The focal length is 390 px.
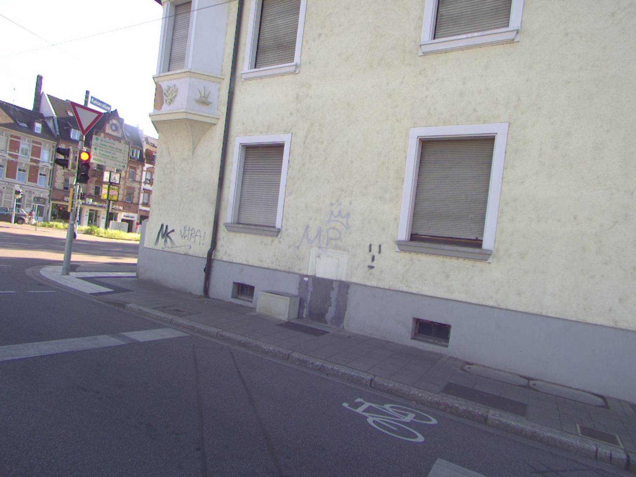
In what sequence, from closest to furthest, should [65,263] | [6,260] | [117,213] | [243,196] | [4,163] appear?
[243,196], [6,260], [65,263], [4,163], [117,213]

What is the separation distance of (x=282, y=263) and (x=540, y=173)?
4728 millimetres

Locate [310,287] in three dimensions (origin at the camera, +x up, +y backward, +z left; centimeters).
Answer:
(-92, -760, 15)

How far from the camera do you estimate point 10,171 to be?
161 feet

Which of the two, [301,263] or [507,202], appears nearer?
[507,202]

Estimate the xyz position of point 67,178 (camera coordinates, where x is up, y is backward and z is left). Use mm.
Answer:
(8282, -55176, 35887)

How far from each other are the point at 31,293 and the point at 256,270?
4355 mm

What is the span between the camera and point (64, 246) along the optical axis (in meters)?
19.1

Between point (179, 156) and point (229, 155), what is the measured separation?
1.70 meters

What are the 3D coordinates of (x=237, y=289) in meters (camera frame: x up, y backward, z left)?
(-1.10, -8.65, 1.80)

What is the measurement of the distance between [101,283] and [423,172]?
7.73 metres

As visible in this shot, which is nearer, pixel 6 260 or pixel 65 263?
pixel 6 260

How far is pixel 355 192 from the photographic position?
7377 mm

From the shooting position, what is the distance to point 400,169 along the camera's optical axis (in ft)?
22.8

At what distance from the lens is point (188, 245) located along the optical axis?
9442 mm

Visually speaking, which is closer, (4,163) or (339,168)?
(339,168)

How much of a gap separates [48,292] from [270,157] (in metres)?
5.26

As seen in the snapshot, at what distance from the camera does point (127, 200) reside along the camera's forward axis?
64.2 meters

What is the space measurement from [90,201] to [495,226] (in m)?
61.8

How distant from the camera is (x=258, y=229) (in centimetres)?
825

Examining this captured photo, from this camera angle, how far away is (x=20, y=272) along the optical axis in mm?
9542

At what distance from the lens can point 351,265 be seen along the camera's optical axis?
730 centimetres

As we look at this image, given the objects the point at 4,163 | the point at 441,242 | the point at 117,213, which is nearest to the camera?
the point at 441,242
